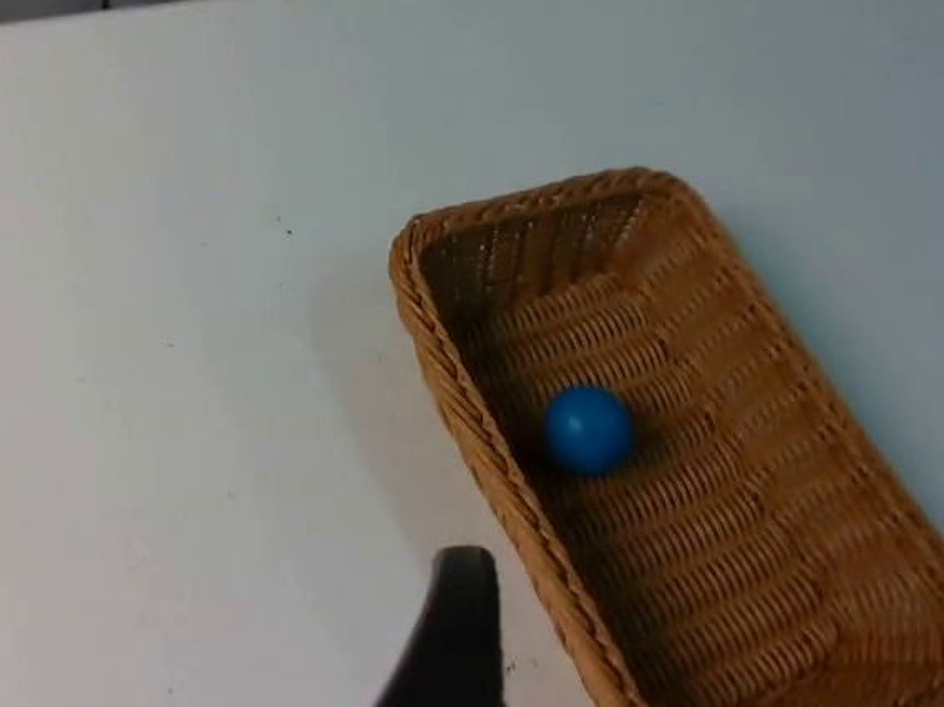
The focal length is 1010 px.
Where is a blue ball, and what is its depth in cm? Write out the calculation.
Position in the image: (588, 424)
Endpoints: (589, 387), (589, 475)
Apparent size = 475 - 387 = 88 px
True size ≈ 4.2 cm
Depth = focal length × true size / apparent size = 1010 × 4.2 / 88 = 48.2 cm
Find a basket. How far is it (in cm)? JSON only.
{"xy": [754, 565], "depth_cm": 51.4}
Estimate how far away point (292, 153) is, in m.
0.580
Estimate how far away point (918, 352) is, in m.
0.657
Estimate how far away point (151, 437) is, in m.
0.469
